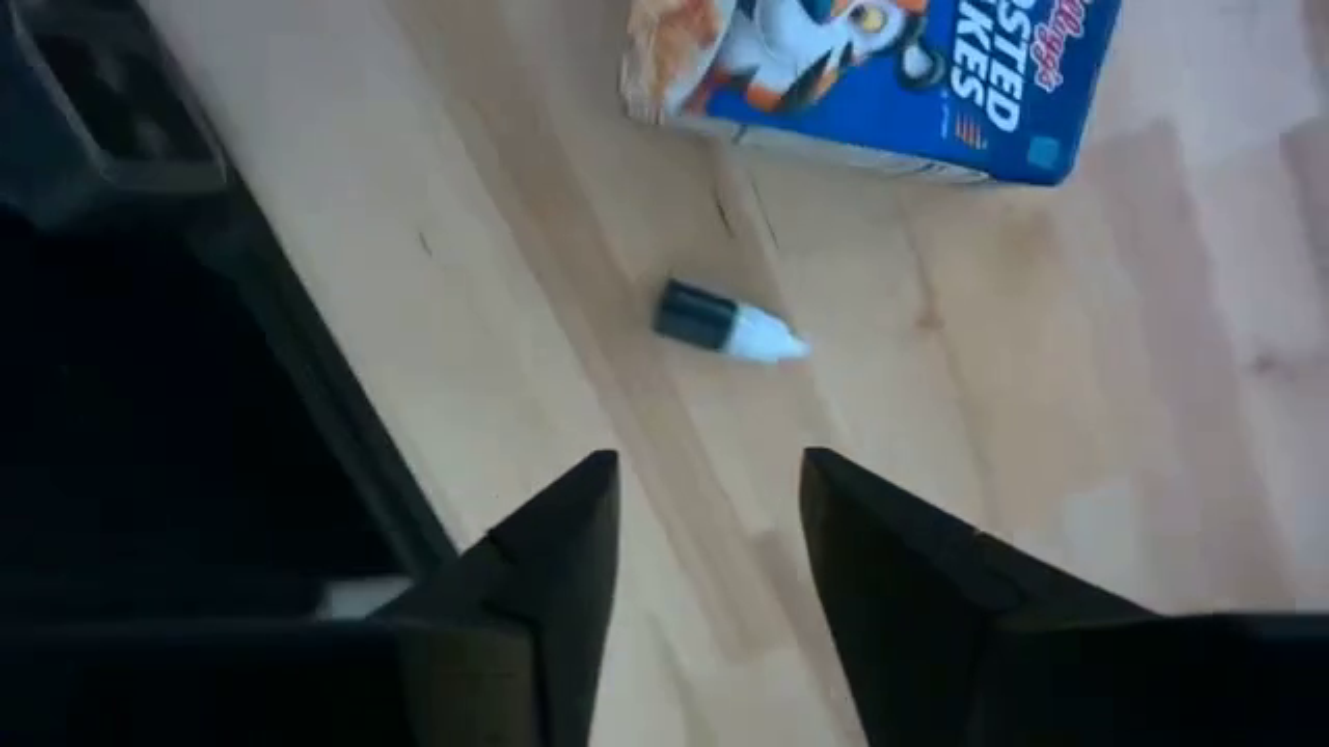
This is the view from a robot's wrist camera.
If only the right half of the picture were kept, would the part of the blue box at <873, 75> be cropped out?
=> No.
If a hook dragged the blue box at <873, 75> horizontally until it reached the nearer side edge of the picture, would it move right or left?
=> Right.
